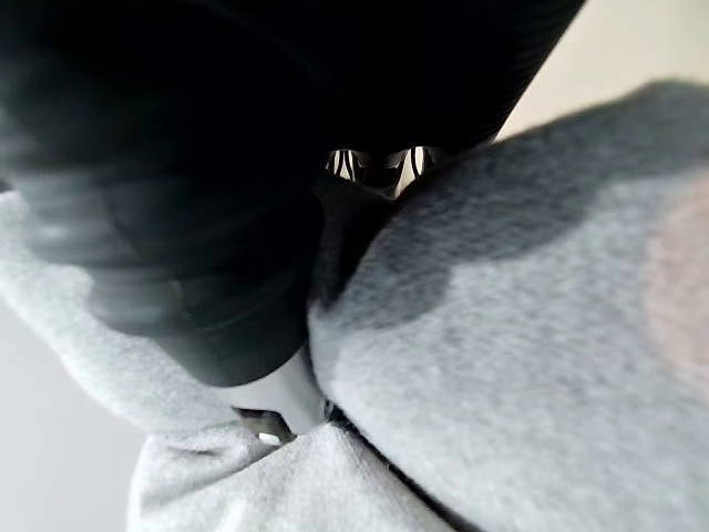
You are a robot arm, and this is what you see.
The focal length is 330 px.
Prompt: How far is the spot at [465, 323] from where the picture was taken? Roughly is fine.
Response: The spot at [465, 323] sits about 7 cm away.

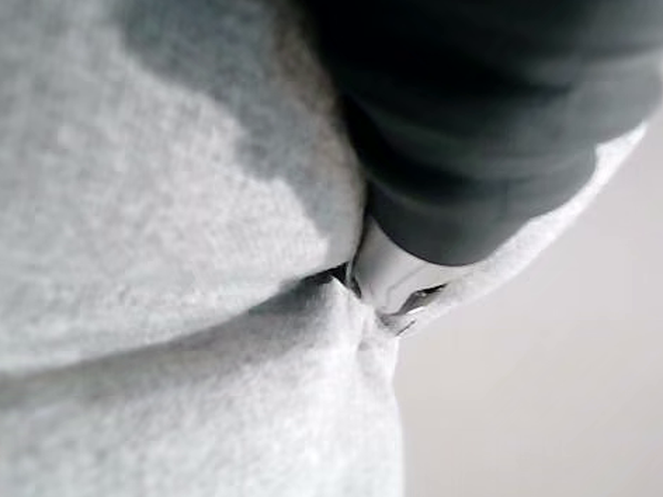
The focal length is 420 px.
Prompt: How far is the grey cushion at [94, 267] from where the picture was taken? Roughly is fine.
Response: The grey cushion at [94, 267] sits about 6 cm away.

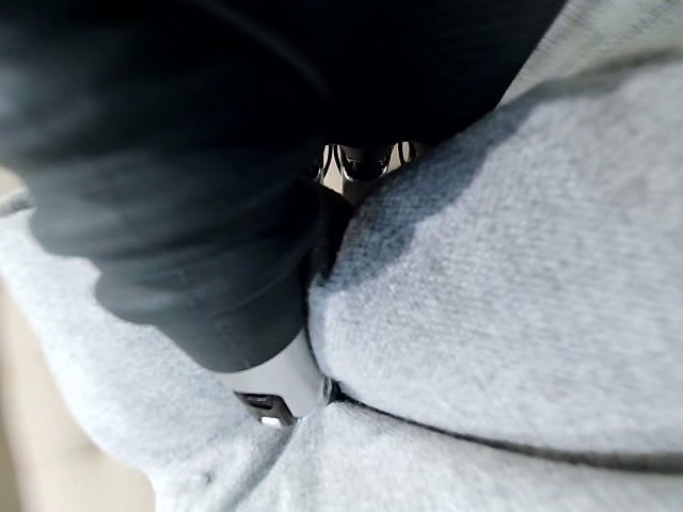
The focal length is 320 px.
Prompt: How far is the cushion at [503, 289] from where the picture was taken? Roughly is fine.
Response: The cushion at [503, 289] sits about 6 cm away.

